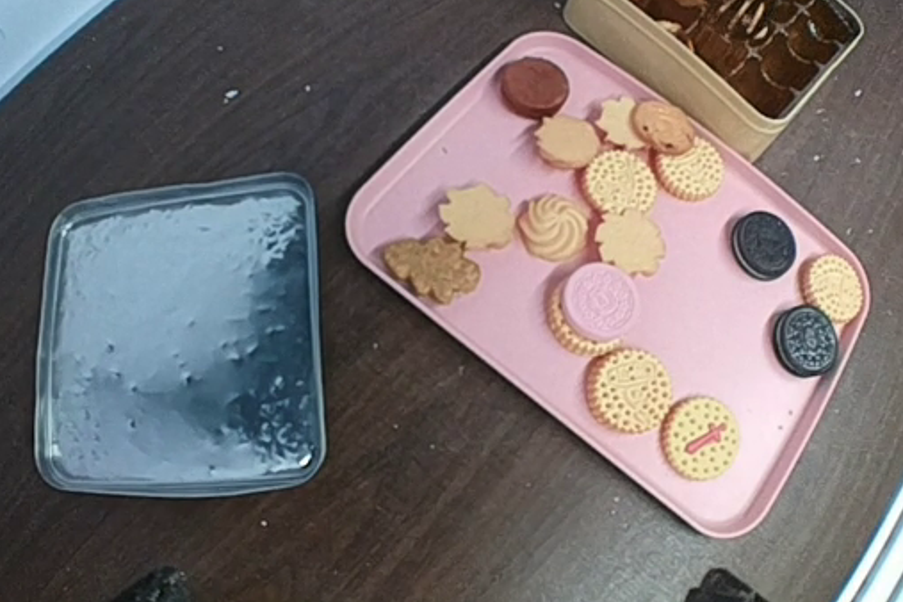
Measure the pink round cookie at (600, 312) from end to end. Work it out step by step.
Physical span ≈ 4.4 cm
Opposite edges: (600, 264), (600, 341)
Apparent span = 341 − 264 = 77 px
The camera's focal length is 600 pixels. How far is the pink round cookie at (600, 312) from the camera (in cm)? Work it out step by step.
Distance from the camera = focal length × physical span ÷ apparent span = 600 × 4.4 ÷ 77 = 34.3 cm
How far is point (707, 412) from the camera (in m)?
0.317
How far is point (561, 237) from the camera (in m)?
0.345
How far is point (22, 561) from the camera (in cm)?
29.0
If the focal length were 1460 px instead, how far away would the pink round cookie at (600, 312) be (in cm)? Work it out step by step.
Distance from the camera = focal length × physical span ÷ apparent span = 1460 × 4.4 ÷ 77 = 83.4 cm
